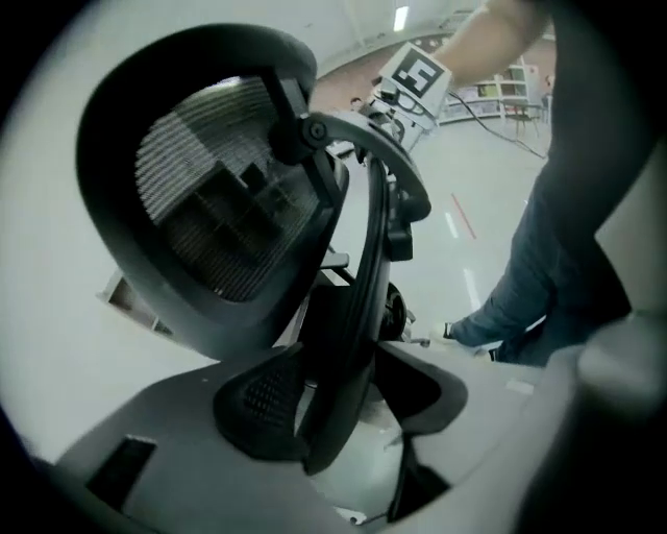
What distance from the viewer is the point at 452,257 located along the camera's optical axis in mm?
1114

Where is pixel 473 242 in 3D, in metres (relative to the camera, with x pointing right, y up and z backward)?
(1.171, 0.208, -1.073)

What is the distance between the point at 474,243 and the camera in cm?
106.2

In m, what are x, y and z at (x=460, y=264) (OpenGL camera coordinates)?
(0.982, 0.020, -1.049)

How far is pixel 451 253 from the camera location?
1.134m

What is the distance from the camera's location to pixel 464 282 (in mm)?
961

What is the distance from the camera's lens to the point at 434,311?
976mm

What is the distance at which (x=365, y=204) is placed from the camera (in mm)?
2047

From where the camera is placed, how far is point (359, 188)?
2.411m

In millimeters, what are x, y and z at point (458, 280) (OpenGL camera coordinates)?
(914, -97, -997)

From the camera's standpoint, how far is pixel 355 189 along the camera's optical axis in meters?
2.428

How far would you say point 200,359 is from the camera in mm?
618
